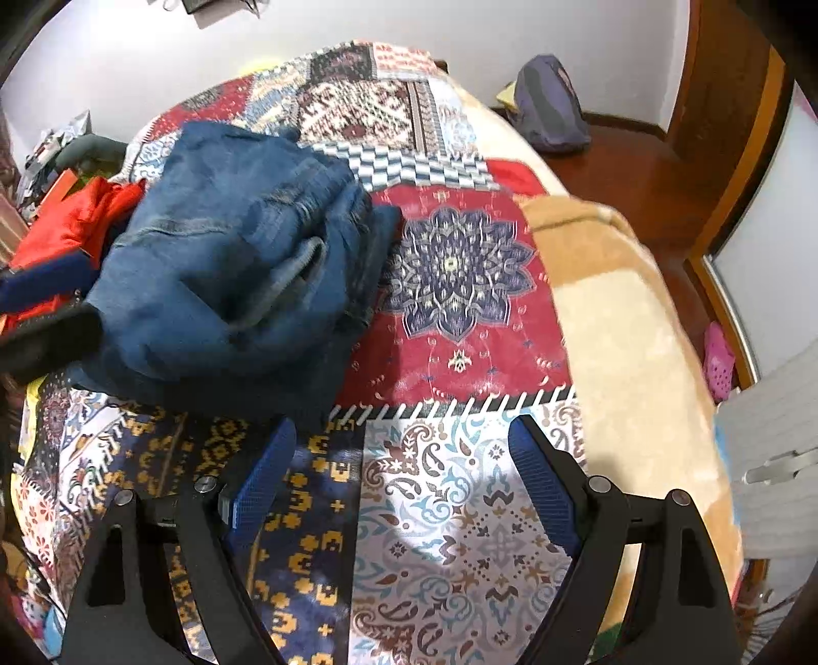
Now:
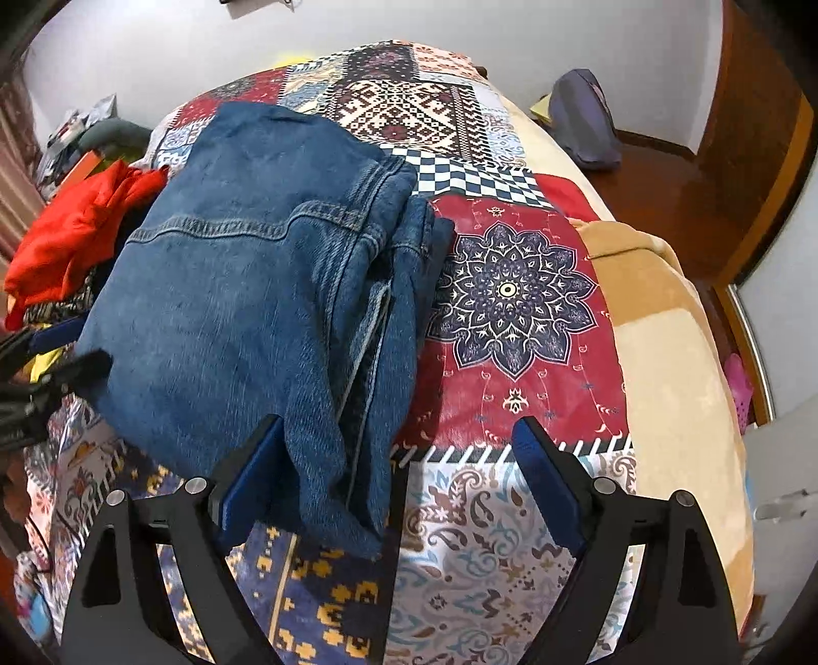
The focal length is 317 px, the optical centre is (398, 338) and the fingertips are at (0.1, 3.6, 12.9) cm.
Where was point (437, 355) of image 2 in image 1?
[388, 326]
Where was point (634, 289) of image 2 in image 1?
[575, 254]
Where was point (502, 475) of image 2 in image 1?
[450, 428]
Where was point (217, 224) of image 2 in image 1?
[187, 223]
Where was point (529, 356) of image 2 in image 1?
[471, 321]
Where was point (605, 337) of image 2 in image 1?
[543, 298]
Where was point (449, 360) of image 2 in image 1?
[399, 330]
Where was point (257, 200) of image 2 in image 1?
[220, 203]
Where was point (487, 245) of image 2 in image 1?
[432, 226]
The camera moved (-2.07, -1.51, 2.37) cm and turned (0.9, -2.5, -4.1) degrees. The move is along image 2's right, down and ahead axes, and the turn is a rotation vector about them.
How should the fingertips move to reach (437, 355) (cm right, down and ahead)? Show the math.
Match in image 1: (388, 326)
Lens distortion: small
Without the rotation = (388, 326) rotated by (-0.9, 2.5, 4.1) degrees = (403, 331)
Shift in x = 403 - 437 = -34 px
Pixels from centre = 403 - 398 = 5 px
Depth = (focal length * move right - pixels from centre * move ahead) / shift = (317 * (-2.07) - 5 * 2.37) / (-34) = (-656.19 - 11.85) / (-34) = -668.04 / (-34) = 19.6 cm
Right of the camera = (x - centre x) * depth / focal length = (437 - 398) * 19.6 / 317 = 2.4 cm
Down from the camera = (y - centre y) * depth / focal length = (355 - 338) * 19.6 / 317 = 1.1 cm
From the fingertips = (right, down, depth) - fingertips = (2.4, 1.1, 19.6) - (0.1, 3.6, 12.9) = (2.3, -2.5, 6.7) cm
Would closing now pinch that exact spot? no
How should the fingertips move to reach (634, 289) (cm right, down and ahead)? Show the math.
Match in image 1: (575, 254)
Lens distortion: too large to triangulate
Estimated depth ≈ 17.5 cm
Right of the camera ≈ 16.6 cm
Down from the camera ≈ -3.4 cm
From the fingertips = (right, down, depth) - fingertips = (16.6, -3.4, 17.5) - (0.1, 3.6, 12.9) = (16.5, -7.0, 4.6) cm
Would closing now pinch that exact spot? no
